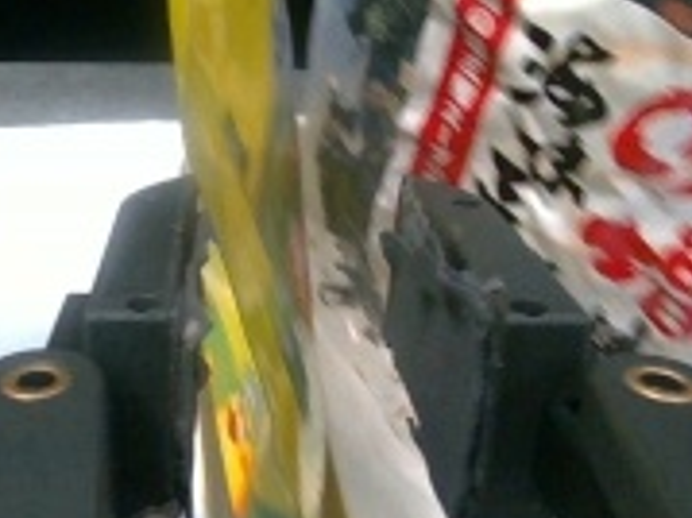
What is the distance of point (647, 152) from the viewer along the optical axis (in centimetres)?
14.9

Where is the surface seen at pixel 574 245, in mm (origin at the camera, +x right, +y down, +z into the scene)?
(42, -3, 168)

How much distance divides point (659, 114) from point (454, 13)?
0.042m

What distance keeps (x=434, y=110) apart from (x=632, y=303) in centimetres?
5.3

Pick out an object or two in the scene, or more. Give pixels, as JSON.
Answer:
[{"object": "pouch", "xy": [237, 137]}]

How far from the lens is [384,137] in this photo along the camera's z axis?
192 millimetres

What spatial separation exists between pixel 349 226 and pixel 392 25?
0.202 ft

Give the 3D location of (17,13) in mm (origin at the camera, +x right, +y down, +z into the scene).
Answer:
(-468, -351, 1129)

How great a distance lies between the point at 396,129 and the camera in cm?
18.8

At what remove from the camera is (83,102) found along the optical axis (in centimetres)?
142.6

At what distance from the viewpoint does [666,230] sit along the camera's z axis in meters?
0.153

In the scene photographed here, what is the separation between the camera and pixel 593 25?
14.3 centimetres

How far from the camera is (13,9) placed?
1.125 meters

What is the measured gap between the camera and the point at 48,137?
1.218 feet
